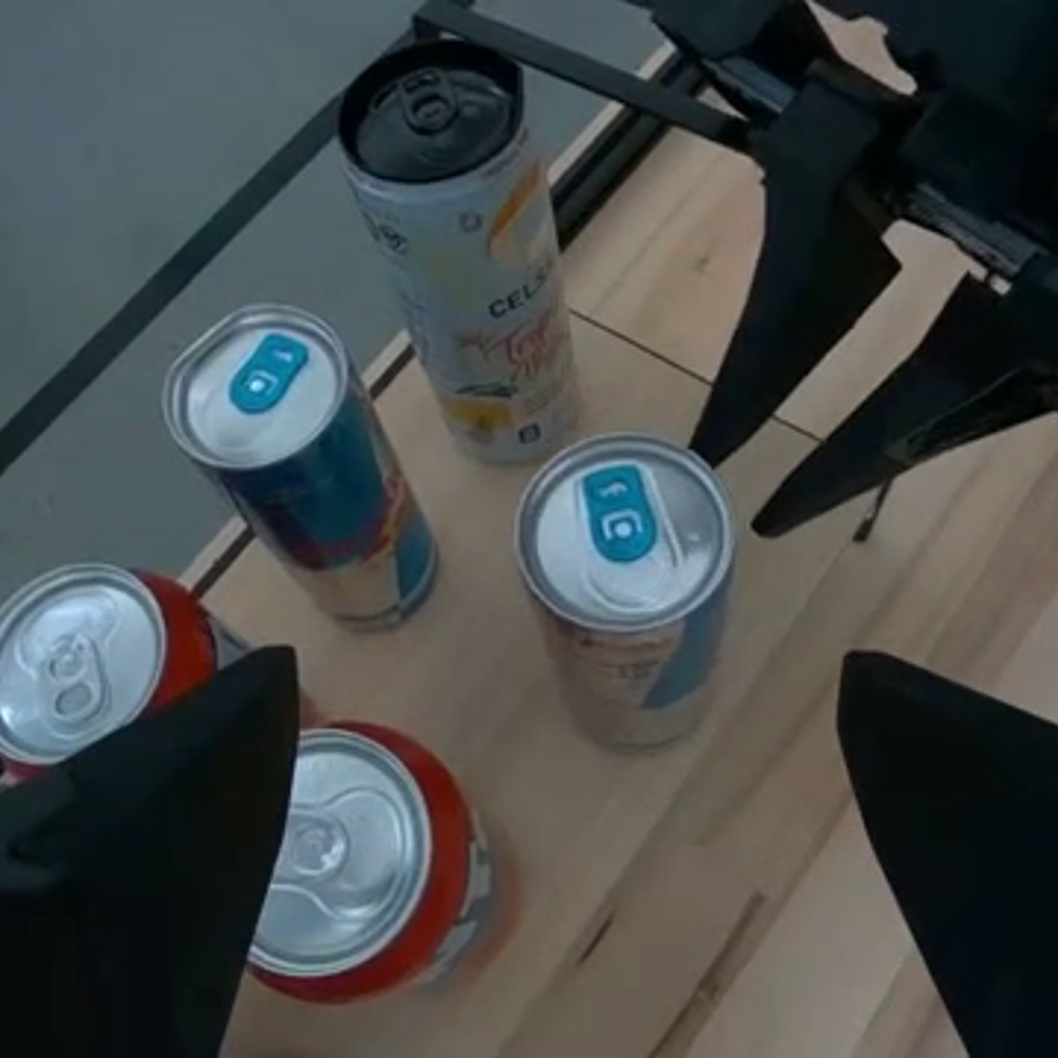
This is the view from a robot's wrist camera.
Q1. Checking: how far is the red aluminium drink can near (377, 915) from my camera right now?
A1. 205 mm

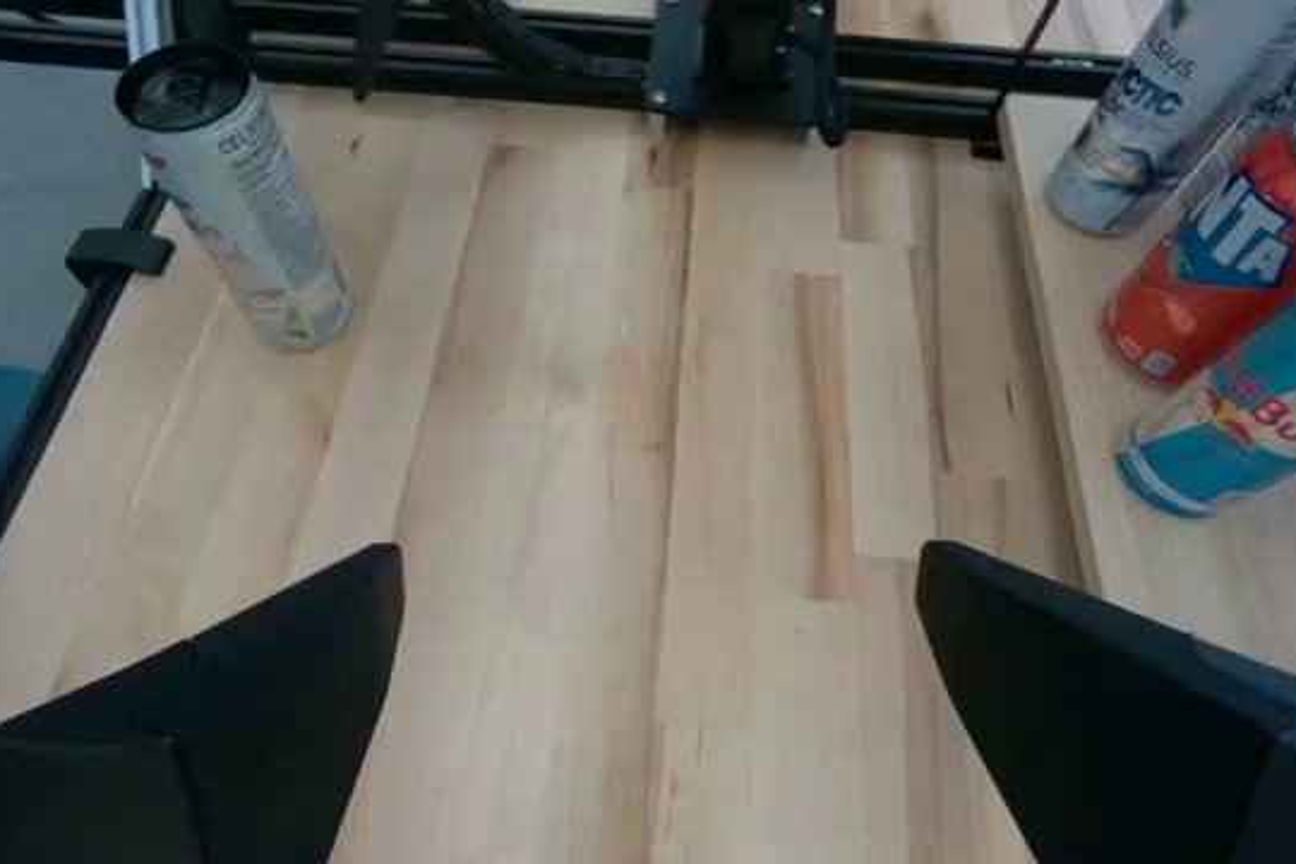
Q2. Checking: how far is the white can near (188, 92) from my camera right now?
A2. 318 mm

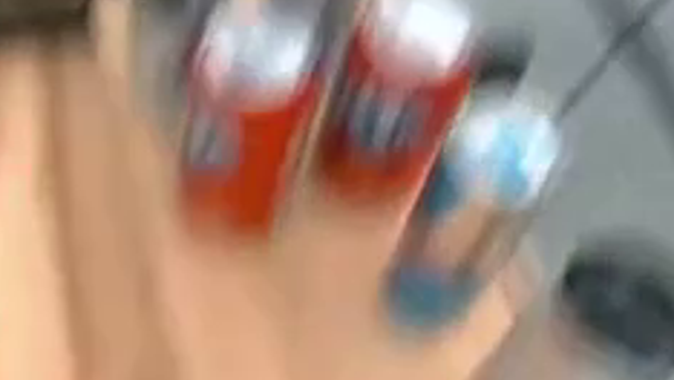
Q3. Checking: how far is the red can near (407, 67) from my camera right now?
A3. 444 mm

